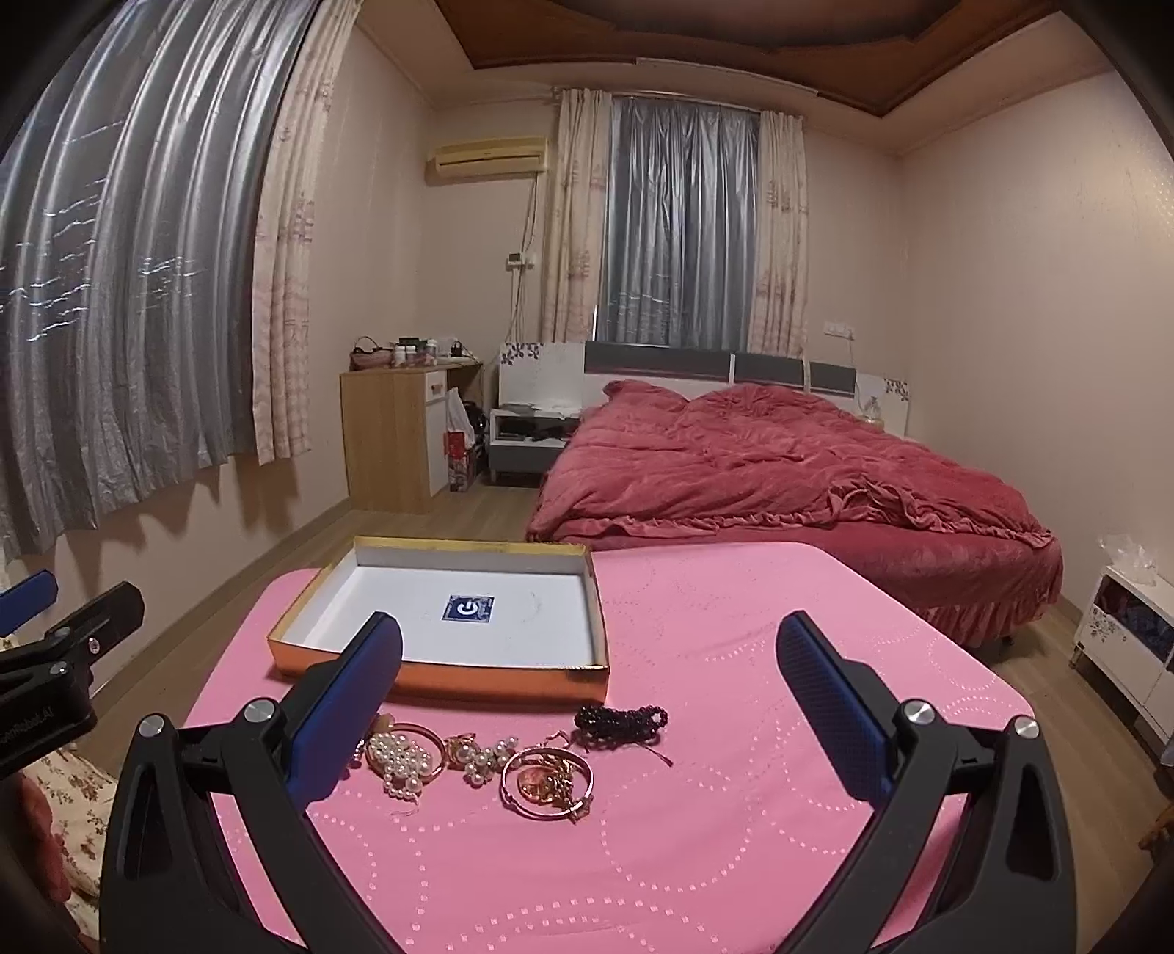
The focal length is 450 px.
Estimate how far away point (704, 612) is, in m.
0.43
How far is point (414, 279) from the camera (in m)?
2.42
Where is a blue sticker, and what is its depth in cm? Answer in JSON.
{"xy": [470, 610], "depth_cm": 41.1}
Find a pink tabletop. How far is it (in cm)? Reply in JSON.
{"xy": [734, 845], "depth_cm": 18.3}
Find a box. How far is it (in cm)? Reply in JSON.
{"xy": [439, 672], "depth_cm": 28.6}
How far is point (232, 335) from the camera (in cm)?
104.2
